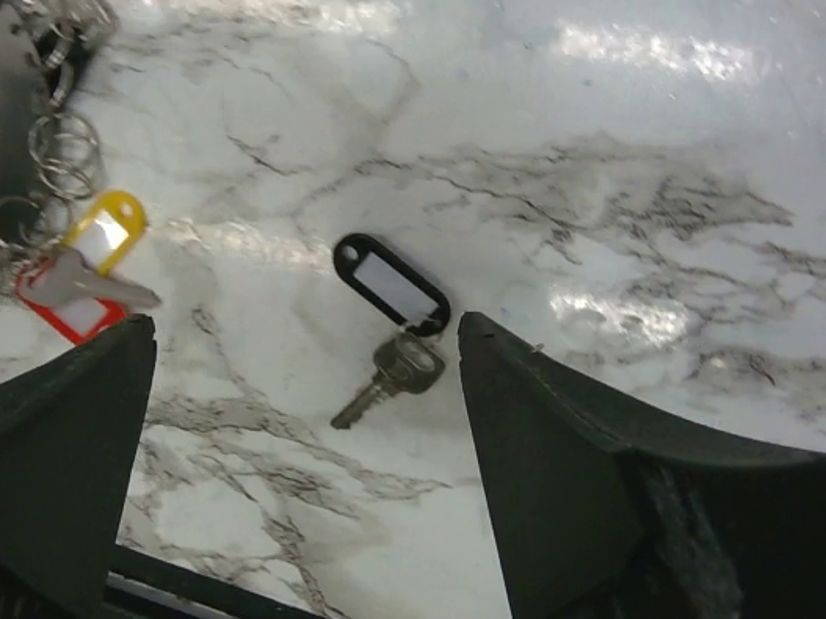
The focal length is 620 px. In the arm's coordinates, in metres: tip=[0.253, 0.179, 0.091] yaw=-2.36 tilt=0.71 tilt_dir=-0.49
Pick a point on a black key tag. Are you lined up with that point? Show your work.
Black key tag: pixel (367, 265)
Where the gripper would land, going straight down: (364, 259)
Error right in the image ~ 0.001 m
Error up in the image ~ -0.003 m
Image right, in the arm's axes = (cos(yaw), sin(yaw)) = (cos(-2.36), sin(-2.36)) = (-0.710, -0.704)
Image up, in the arm's axes = (-sin(yaw), cos(yaw)) = (0.704, -0.710)
Move = error right * image right + error up * image up = 0.001 * (-0.710, -0.704) + (-0.003) * (0.704, -0.710) = (-0.003, 0.001) m
New position = tip + move = (0.253, 0.179) + (-0.003, 0.001) = (0.250, 0.180) m
Distance to move = sqrt((-0.003)**2 + 0.001**2) = 0.003 m
Lined up (within 0.02 m)? 0.003 < 0.02, so yes
